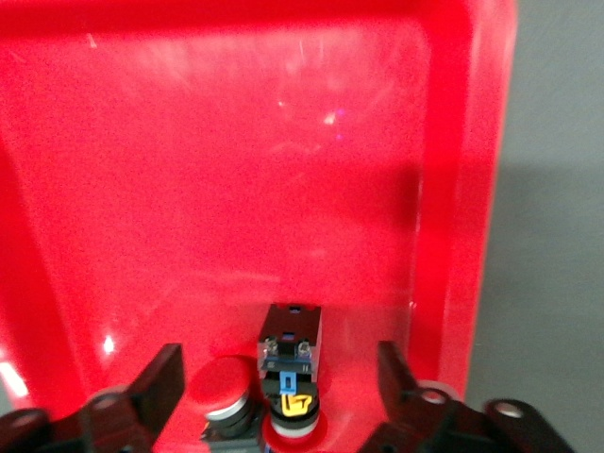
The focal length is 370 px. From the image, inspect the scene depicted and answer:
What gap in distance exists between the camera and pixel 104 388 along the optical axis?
25.3cm

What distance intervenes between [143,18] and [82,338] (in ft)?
0.650

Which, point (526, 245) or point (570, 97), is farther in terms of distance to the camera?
point (526, 245)

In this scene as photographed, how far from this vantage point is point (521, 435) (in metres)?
0.090

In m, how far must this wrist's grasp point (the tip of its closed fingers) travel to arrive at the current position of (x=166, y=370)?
0.052

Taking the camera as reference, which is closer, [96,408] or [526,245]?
[96,408]

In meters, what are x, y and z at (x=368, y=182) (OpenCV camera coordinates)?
(0.031, -0.024, 0.181)

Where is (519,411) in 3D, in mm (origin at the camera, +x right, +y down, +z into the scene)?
(58, 49, 98)

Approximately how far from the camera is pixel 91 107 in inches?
7.27

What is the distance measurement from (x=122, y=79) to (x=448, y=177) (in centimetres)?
16.2

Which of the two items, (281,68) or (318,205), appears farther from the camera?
(318,205)

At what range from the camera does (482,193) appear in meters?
0.150

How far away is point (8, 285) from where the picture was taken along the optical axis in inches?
8.21

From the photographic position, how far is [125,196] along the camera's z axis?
20.0 cm

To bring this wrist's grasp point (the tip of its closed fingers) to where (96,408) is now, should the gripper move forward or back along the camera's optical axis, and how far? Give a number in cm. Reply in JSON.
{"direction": "back", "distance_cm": 5.8}

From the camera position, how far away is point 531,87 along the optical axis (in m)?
0.158

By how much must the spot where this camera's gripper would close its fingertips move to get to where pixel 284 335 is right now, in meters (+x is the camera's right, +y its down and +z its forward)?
(0.000, -0.009, 0.023)

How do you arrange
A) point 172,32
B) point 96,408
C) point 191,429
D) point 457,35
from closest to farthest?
point 96,408, point 457,35, point 172,32, point 191,429

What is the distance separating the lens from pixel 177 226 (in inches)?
7.96

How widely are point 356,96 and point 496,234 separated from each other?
0.320 ft

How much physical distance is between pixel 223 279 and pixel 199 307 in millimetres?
26

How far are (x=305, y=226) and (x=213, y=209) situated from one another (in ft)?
0.164

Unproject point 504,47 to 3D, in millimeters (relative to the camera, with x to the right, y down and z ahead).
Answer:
(72, -66, 131)

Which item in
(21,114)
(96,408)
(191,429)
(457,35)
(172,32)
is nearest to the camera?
(96,408)

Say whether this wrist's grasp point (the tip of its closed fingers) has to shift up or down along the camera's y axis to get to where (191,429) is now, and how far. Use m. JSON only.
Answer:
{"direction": "down", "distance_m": 0.080}

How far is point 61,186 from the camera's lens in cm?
20.2

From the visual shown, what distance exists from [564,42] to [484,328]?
14.2 centimetres
